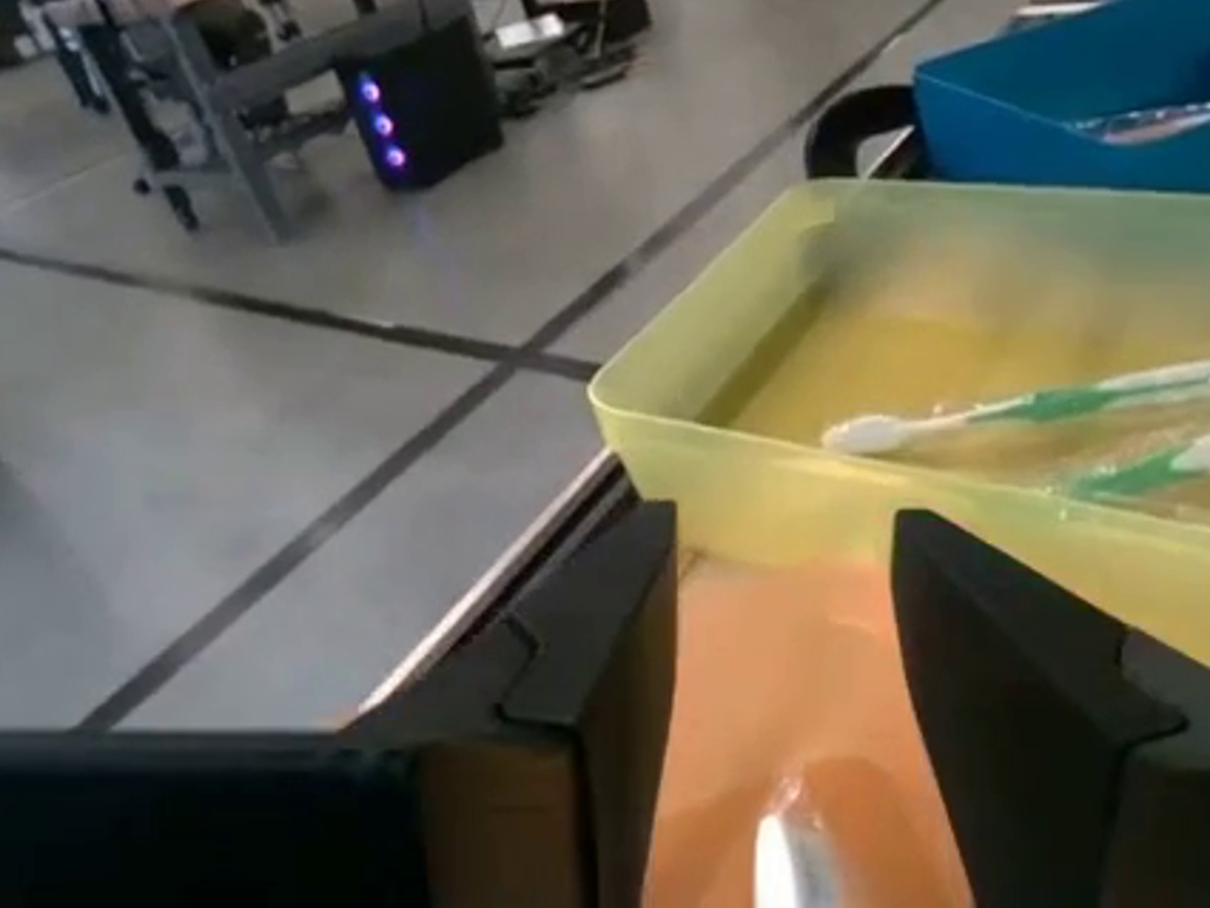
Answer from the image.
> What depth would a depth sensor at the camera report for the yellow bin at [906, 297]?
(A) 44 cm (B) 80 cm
A
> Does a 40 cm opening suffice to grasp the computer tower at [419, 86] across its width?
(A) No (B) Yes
A
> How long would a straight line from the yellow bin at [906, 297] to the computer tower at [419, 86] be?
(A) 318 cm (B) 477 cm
A
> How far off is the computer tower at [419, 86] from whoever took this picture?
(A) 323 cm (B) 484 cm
A
